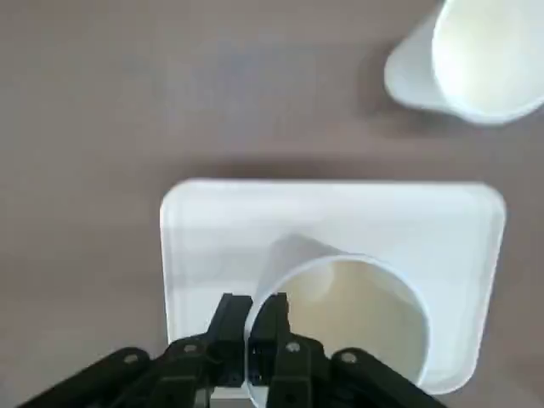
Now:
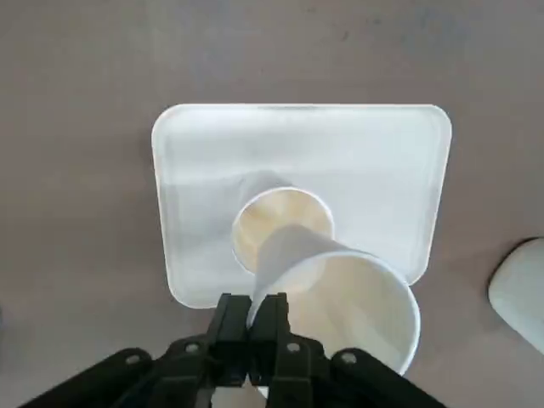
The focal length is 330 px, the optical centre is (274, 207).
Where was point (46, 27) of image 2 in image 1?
[65, 104]
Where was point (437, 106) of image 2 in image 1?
[485, 183]
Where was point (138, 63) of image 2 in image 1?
[151, 136]
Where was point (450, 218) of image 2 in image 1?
[506, 309]
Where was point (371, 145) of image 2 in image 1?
[406, 224]
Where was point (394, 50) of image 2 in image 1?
[434, 120]
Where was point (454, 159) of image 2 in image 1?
[509, 240]
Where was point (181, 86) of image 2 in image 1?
[195, 159]
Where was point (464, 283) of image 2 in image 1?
[527, 387]
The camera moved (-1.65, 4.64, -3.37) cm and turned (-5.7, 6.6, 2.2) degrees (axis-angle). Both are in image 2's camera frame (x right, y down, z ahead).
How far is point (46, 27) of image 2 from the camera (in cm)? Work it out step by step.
Same point in image 1: (65, 104)
Lens distortion: small
With the camera's turn undone = (65, 104) rotated by (5.7, -6.6, -2.2) degrees = (-8, 66)
Parallax in x = -8 - 46 = -54 px
Pixels from centre = -8 - 274 = -282 px
Depth = (focal length × move right - pixels from centre × move ahead) / parallax = (330 × (-1.65) - (-282) × (-3.37)) / (-54) = (-544.5 - 950.34) / (-54) = -1494.84 / (-54) = 27.7 cm
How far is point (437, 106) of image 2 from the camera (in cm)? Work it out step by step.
Same point in image 1: (485, 183)
Lens distortion: small
With the camera's turn undone = (485, 183) rotated by (5.7, -6.6, -2.2) degrees = (436, 145)
Parallax in y = 145 - 106 = 39 px
Pixels from centre = 145 - 207 = -62 px
Depth = (focal length × move down - pixels from centre × move ahead) / parallax = (330 × 4.64 - (-62) × (-3.37)) / 39 = (1531.2 - 208.94) / 39 = 1322.26 / 39 = 33.9 cm
